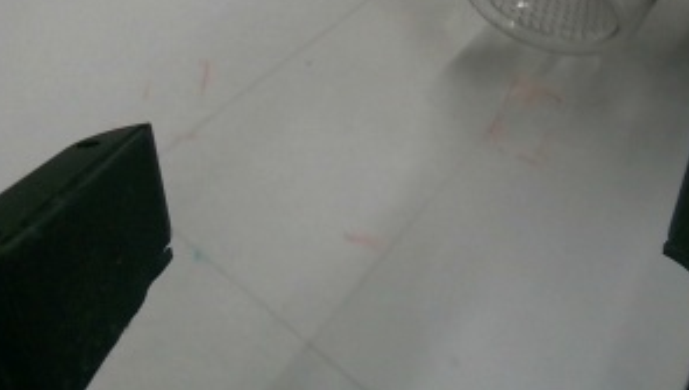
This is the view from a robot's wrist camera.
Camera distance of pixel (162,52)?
0.229 m
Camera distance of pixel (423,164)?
0.205 m
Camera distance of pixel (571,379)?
0.162 m
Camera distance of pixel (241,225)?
0.186 m
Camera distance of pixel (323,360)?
0.162 m
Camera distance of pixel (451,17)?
0.254 m
